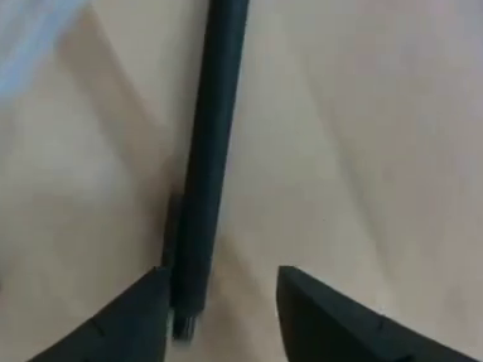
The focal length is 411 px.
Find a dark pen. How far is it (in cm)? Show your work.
Location: (207, 144)
Edges: (188, 163), (224, 168)
Apparent span = √((224 - 188)² + (168 - 163)²) = 36 px
Real span ≈ 1.0 cm
Depth = focal length × real span / apparent span = 411 × 1.0 / 36 = 11.4 cm
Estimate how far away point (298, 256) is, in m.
0.12
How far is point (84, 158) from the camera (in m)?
0.12
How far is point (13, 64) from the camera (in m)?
0.11
